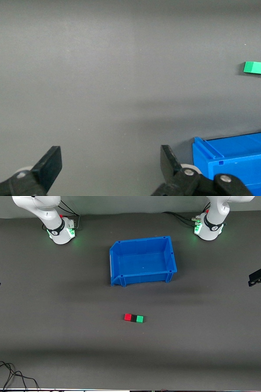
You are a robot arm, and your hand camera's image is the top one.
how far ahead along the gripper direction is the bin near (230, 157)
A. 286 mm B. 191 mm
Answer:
A
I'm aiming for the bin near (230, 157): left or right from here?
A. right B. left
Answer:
A
